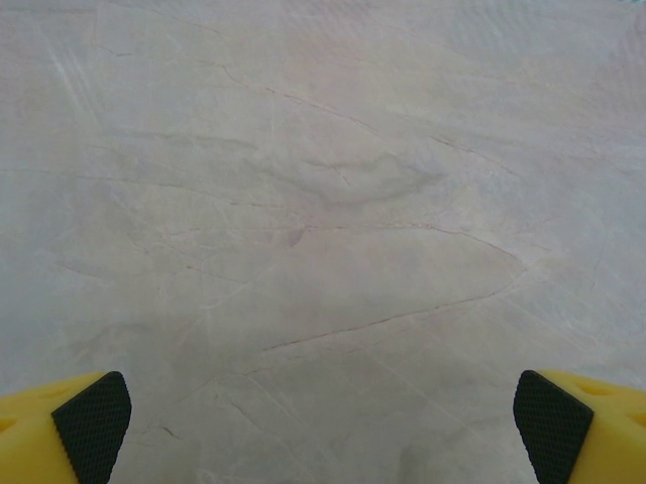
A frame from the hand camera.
closer: the surface at x=362, y=233 or the surface at x=505, y=455 = The surface at x=505, y=455
closer: the surface at x=511, y=51 or the surface at x=394, y=255 = The surface at x=394, y=255
closer: the surface at x=578, y=36 or the surface at x=146, y=53 = The surface at x=146, y=53
